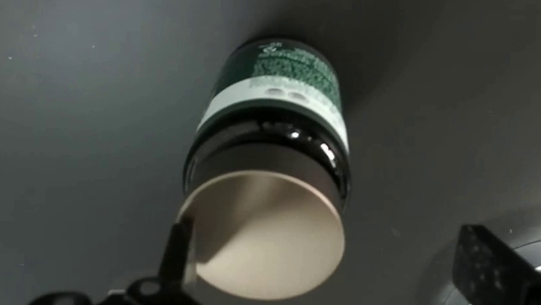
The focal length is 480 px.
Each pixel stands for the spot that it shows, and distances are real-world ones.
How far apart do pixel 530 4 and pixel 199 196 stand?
0.18 m

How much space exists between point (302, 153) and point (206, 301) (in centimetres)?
21.8

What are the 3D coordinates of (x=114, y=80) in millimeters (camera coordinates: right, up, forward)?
(-82, 38, 252)

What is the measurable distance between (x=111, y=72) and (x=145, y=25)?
0.106 feet

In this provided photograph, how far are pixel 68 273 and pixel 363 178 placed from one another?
21.5 centimetres

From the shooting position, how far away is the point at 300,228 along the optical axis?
15.6cm

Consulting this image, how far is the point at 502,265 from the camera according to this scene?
0.444ft

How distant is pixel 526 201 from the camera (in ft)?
0.96

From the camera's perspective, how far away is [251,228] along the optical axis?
157mm

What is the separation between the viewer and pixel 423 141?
0.27m

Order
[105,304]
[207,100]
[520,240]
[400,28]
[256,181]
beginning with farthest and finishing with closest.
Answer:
[520,240] > [207,100] > [400,28] > [256,181] > [105,304]

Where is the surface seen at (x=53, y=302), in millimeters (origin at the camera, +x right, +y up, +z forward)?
(-47, -33, 100)

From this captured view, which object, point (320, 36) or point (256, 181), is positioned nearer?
point (256, 181)

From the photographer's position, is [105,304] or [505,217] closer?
[105,304]

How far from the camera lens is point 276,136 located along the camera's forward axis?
6.50 inches

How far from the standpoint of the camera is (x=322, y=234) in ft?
0.51

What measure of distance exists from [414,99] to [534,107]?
2.40 inches

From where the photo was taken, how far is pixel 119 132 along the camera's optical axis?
0.27 metres

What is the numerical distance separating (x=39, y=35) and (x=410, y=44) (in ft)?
0.60

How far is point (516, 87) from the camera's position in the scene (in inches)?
10.00

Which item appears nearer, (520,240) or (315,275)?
(315,275)

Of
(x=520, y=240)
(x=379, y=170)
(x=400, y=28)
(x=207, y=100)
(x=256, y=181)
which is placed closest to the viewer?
(x=256, y=181)

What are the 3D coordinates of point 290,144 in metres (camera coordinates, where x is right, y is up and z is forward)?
(0.007, 0.002, 0.164)
